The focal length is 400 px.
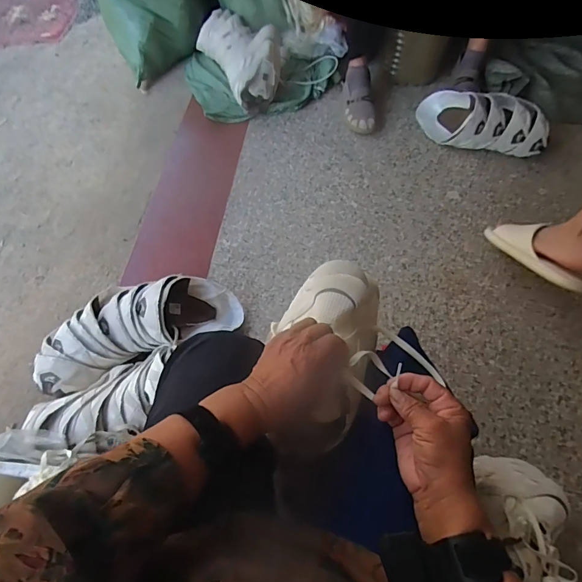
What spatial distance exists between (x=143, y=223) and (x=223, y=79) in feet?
2.082

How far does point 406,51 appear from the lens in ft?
4.545

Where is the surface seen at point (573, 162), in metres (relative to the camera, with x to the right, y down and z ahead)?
(0.856, -0.387, 1.251)

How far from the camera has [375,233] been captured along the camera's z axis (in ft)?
3.601

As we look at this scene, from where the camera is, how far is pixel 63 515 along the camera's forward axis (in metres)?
0.262

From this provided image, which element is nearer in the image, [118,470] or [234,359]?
[118,470]

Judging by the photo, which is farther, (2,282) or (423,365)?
(2,282)

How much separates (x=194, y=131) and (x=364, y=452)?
114.3 centimetres

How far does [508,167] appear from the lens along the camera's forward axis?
1222mm

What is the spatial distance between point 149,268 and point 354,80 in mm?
878

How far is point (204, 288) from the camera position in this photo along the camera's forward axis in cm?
93.2

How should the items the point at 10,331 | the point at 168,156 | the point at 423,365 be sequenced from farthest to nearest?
the point at 168,156 > the point at 10,331 > the point at 423,365

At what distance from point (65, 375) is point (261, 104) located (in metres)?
0.976

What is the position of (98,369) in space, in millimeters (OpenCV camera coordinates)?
(-398, 162, 814)

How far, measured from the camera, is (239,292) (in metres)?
1.002

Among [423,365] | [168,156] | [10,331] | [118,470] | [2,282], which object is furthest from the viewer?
[168,156]

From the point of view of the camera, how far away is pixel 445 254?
3.499ft

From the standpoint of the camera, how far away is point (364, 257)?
105.4 cm

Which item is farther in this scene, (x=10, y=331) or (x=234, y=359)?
(x=10, y=331)

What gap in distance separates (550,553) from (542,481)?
113 millimetres

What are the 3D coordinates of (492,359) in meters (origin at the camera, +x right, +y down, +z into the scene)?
(0.460, 0.157, 0.922)

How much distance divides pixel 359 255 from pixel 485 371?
405mm

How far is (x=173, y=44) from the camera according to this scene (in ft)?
4.723
